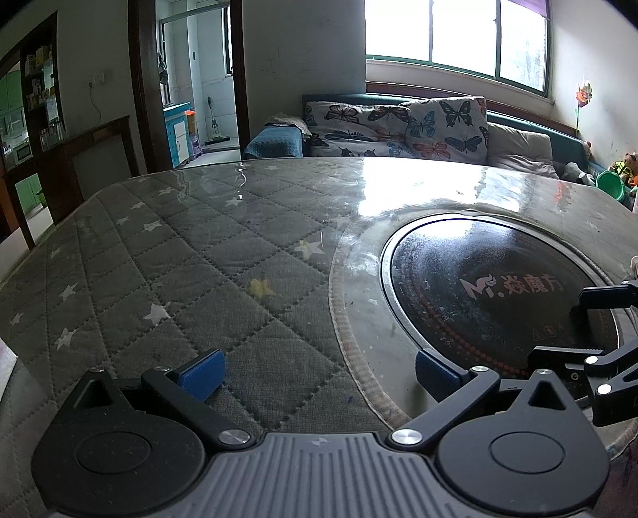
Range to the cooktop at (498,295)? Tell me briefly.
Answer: Maybe 0.7 feet.
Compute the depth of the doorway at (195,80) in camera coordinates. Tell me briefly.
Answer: Maybe 9.8 feet.
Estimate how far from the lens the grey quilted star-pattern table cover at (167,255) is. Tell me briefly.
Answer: 0.8 feet.
